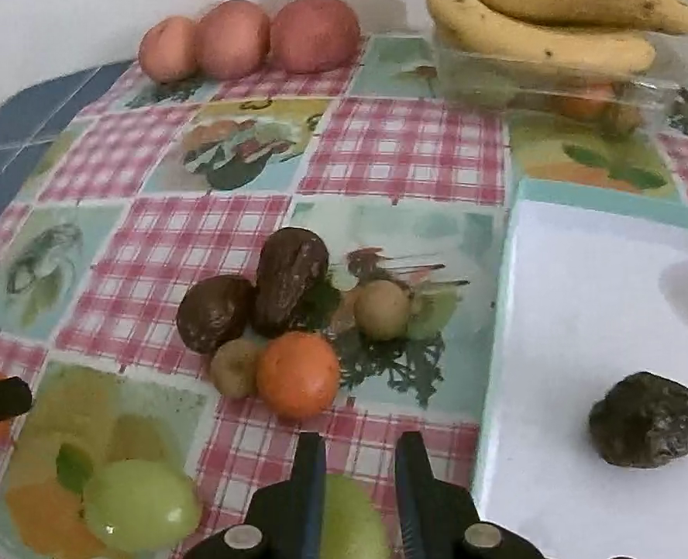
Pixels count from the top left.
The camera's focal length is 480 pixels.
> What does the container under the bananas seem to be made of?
It seems to be made of clear plastic.
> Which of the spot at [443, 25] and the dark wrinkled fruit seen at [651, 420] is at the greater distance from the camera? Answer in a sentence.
The more distant is the spot at [443, 25].
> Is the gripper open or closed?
It is open.
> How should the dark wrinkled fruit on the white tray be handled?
Grip it gently around its sides, since it may be soft and could get squashed.
